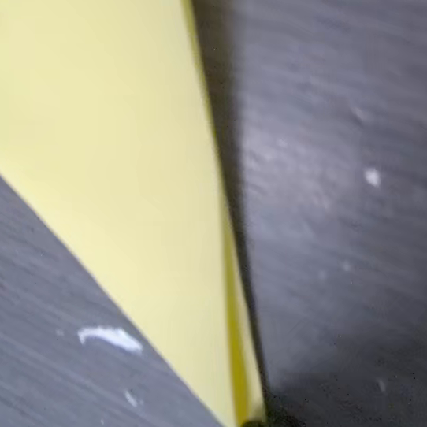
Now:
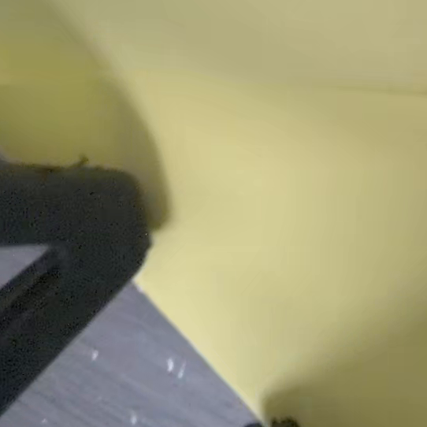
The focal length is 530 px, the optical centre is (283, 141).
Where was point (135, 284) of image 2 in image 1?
out of view
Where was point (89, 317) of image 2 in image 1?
out of view
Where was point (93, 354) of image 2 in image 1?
out of view
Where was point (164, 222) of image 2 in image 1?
out of view
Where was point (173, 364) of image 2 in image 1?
out of view
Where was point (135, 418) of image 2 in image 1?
out of view
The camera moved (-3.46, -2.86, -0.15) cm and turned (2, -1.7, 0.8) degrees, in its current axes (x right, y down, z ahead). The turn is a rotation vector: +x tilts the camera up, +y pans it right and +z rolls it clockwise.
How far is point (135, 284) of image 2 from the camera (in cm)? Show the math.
Same point in image 1: out of view, so can't triangulate
Estimated depth: about 10.5 cm
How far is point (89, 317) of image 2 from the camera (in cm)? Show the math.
Same point in image 1: out of view, so can't triangulate
Estimated depth: about 8.9 cm
